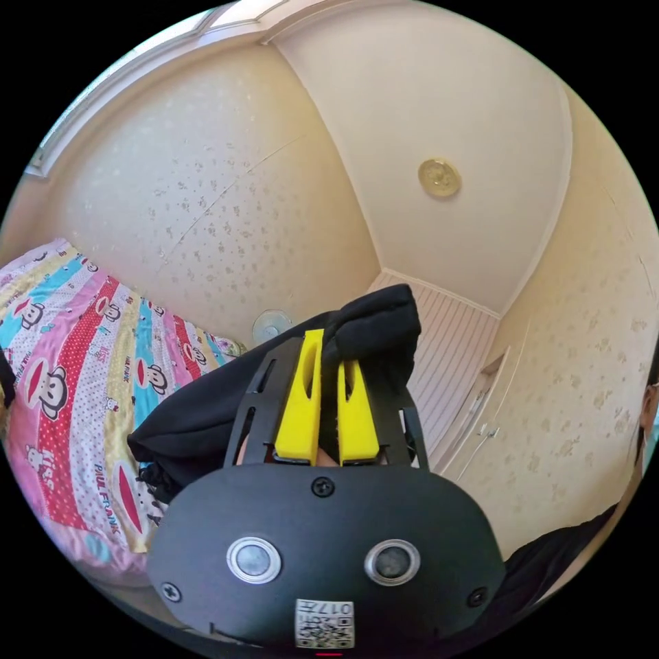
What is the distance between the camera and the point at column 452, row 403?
2.31 meters
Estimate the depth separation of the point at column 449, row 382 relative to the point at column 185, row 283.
0.97 meters
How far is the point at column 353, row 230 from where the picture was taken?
2.52 meters
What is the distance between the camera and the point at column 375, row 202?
2.13 meters
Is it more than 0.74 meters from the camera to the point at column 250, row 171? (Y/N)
Y
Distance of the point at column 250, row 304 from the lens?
2.03 meters
